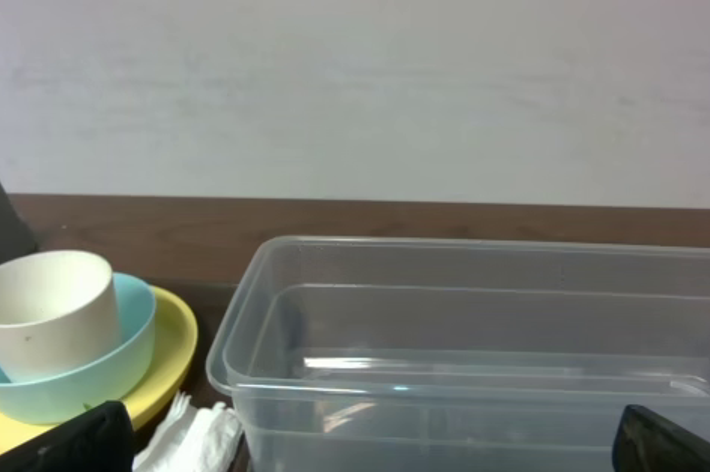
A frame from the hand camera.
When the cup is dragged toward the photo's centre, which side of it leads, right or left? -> right
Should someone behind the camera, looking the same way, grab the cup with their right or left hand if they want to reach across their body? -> right
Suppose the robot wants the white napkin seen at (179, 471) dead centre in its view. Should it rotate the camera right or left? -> left
